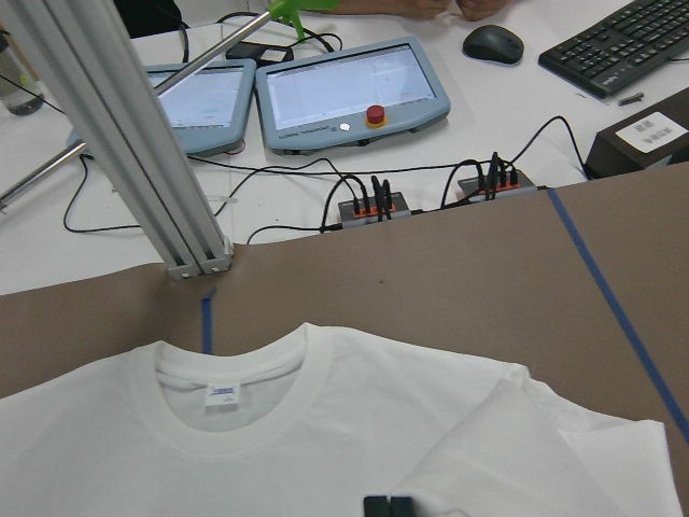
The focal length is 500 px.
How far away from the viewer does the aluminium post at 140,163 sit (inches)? 16.4 in
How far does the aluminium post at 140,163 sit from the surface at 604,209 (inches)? 18.7 in
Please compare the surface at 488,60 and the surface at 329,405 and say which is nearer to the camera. The surface at 329,405
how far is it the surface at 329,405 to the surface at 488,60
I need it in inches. 28.0 in
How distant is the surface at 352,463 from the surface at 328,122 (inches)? 21.0 in
